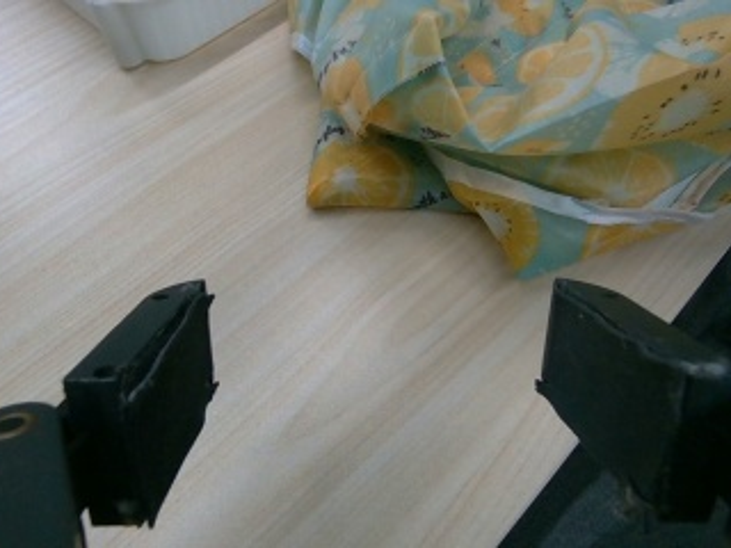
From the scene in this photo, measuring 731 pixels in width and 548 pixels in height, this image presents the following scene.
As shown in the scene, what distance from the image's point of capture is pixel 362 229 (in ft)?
0.654

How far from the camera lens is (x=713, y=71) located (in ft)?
0.441

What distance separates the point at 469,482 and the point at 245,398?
0.076 metres

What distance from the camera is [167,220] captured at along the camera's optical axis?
0.200 metres

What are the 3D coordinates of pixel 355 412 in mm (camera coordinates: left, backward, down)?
(4, -162, 45)

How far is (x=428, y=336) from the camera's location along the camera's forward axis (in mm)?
176

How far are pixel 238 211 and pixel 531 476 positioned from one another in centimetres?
14.4

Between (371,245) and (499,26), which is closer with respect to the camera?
(371,245)

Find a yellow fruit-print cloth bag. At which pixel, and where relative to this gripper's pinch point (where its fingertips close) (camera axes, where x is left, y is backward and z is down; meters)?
(565,103), offset (-0.048, -0.021, -0.052)

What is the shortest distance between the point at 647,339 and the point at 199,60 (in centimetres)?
24.9

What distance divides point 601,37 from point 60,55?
260 millimetres

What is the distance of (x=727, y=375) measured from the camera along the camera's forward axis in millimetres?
66

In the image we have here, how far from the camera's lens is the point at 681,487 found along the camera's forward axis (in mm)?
70

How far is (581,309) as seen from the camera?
0.287 feet

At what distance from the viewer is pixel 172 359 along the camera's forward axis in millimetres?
79

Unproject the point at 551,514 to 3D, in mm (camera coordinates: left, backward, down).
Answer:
(-70, -189, 91)

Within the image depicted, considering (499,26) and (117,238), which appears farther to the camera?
(499,26)

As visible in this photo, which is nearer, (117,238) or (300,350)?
(300,350)
